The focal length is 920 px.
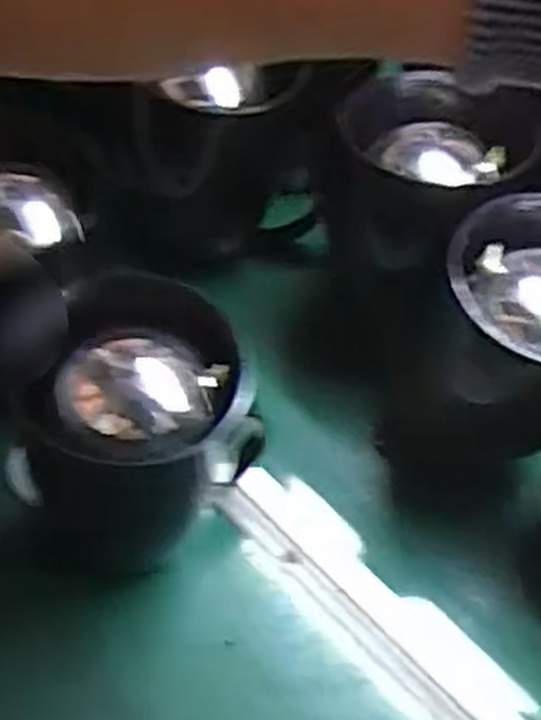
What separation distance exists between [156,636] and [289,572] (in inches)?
4.08

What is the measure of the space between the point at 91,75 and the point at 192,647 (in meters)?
0.38

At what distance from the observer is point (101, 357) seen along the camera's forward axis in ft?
1.70

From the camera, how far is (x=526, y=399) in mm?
637

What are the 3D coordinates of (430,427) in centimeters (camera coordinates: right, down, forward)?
(11.6, 5.1, 68.6)

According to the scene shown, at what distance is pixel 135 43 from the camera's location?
0.31m

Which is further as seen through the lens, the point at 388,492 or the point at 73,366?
the point at 388,492

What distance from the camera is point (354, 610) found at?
618 mm

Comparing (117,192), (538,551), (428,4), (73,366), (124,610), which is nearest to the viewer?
(428,4)

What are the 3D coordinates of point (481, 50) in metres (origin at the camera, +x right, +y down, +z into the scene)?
(0.058, -0.084, 0.274)

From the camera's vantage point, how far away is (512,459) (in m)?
0.67

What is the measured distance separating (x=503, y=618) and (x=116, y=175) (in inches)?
17.78

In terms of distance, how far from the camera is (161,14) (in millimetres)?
297

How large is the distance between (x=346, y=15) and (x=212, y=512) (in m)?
0.41

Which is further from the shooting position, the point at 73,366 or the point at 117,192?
the point at 117,192

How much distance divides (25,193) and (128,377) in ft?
0.49

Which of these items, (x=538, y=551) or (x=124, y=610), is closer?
(x=124, y=610)

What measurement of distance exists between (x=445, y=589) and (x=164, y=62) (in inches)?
18.43

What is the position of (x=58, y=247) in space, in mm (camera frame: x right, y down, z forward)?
(-132, -69, 579)

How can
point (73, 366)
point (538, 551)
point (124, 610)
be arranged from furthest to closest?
point (538, 551)
point (124, 610)
point (73, 366)

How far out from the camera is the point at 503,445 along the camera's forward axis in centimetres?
65.9

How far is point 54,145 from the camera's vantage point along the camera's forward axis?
72.1 centimetres

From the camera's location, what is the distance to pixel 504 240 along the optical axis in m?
0.60
